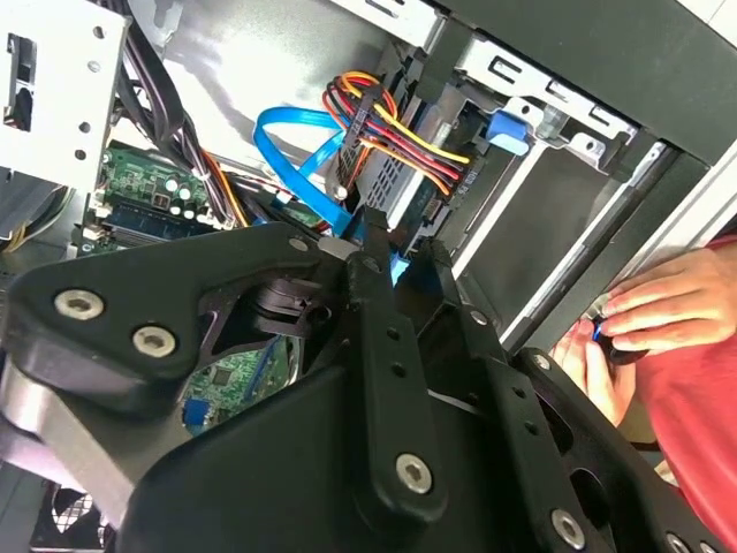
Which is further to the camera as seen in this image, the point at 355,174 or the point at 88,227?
the point at 88,227

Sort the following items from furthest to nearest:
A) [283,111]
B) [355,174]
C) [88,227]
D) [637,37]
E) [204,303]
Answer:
1. [88,227]
2. [355,174]
3. [283,111]
4. [637,37]
5. [204,303]

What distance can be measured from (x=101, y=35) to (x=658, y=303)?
0.46 meters

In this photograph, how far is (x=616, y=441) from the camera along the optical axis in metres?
0.10

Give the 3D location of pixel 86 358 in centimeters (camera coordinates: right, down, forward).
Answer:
(-3.8, 1.1, 6.1)

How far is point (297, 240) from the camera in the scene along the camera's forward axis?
0.375ft

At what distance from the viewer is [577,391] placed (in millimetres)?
111

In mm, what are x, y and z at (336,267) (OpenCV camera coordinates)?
(-8, -2, 119)

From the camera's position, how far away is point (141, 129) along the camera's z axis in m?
0.22

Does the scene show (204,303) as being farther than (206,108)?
No

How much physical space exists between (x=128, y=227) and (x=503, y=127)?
0.24 m

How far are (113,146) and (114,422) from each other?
0.28m

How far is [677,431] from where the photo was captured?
2.188ft

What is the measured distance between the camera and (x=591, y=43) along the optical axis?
150 millimetres

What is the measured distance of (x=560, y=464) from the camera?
7.7cm

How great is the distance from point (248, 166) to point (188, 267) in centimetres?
26.1

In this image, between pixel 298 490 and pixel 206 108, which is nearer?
pixel 298 490

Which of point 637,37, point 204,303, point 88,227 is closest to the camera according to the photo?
point 204,303

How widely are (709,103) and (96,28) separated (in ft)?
0.70

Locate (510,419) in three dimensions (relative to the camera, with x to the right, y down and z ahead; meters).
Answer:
(0.026, 0.026, 0.082)

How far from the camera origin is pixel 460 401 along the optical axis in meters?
0.09

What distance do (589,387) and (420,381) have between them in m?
0.45

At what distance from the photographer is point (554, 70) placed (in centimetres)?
15.3
